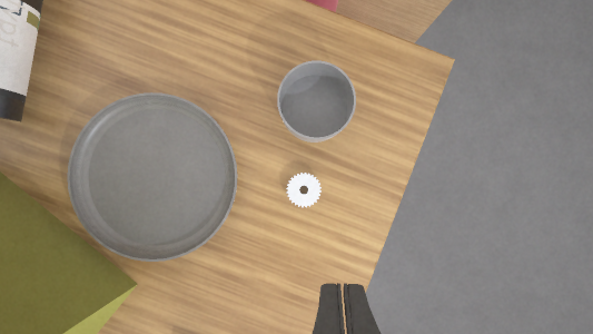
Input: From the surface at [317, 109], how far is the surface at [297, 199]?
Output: 7.4 centimetres
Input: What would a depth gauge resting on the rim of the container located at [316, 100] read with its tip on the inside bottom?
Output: 3.0 centimetres
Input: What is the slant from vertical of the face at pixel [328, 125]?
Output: 90°
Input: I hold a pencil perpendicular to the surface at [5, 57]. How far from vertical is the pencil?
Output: 63°
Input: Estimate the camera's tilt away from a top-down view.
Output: 2°
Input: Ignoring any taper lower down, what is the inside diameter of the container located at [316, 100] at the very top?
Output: 5.4 centimetres
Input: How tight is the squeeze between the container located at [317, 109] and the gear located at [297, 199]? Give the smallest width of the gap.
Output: 2.5 centimetres
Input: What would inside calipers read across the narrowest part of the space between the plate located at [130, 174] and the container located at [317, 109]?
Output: 4.4 centimetres
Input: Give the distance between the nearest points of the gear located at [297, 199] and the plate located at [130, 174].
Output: 3.9 centimetres
